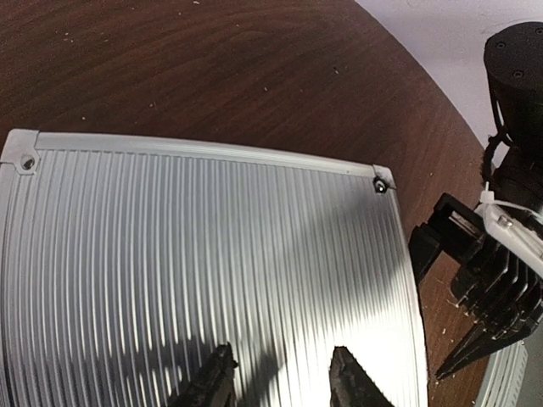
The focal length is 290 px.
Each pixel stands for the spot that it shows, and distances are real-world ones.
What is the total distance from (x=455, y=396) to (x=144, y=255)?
31.9 cm

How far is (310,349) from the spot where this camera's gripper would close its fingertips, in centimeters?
2.1

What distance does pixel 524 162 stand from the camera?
138mm

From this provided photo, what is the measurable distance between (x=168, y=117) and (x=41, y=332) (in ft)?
0.510

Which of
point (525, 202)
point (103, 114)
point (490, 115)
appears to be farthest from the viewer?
point (490, 115)

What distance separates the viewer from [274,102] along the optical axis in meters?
0.228

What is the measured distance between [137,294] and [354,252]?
0.324 ft

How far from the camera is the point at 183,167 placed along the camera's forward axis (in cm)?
11.1

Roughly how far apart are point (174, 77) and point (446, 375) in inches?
11.60

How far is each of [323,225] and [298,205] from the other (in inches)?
0.61

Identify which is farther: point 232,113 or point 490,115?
point 490,115

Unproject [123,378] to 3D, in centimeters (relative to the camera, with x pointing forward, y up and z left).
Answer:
(7.8, -5.8, 5.4)

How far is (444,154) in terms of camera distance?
13.37 inches

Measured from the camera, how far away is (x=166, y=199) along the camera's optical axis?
0.340ft

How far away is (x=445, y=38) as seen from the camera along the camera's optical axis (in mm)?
383

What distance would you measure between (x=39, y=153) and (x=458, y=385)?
1.249 feet

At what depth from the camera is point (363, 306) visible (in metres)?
0.128

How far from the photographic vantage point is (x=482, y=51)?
1.171 feet

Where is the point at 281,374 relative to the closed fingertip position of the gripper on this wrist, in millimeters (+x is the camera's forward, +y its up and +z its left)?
(9, -12, 0)

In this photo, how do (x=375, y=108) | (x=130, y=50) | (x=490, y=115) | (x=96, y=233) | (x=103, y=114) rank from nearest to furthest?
(x=96, y=233)
(x=103, y=114)
(x=130, y=50)
(x=375, y=108)
(x=490, y=115)

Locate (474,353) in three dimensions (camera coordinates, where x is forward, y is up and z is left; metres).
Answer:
(0.139, -0.091, -0.126)

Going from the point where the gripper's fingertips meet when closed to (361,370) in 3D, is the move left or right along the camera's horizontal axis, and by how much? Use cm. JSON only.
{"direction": "right", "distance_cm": 2.3}

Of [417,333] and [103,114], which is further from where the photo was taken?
[103,114]

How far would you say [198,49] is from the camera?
8.42 inches

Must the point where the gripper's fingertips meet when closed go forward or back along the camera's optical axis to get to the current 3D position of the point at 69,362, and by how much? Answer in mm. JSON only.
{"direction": "back", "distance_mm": 21}

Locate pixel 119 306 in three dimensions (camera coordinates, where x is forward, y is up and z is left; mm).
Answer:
(86, -33, 56)

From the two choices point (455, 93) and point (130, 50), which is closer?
point (130, 50)
